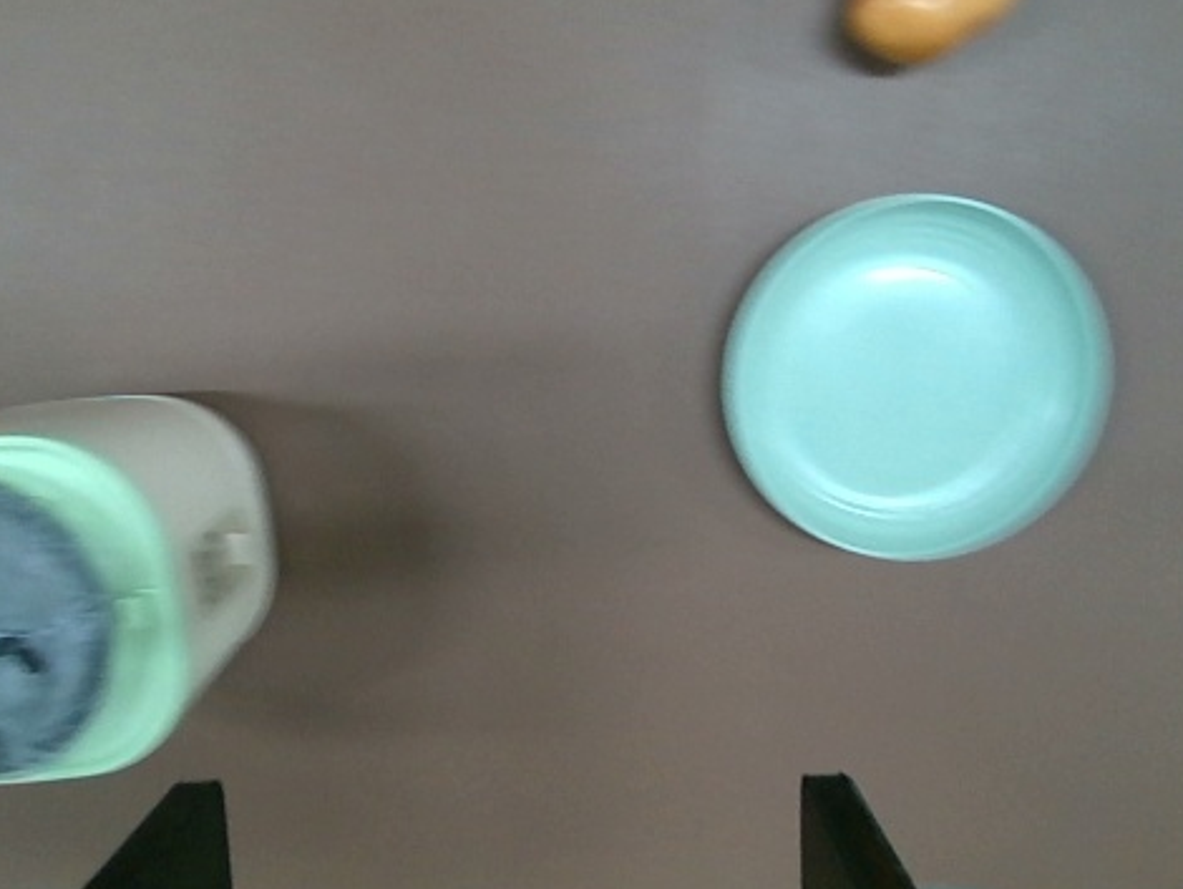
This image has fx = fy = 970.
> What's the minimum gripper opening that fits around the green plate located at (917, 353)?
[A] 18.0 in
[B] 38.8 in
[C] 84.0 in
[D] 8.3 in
D
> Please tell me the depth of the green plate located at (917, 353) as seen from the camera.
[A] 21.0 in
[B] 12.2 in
A
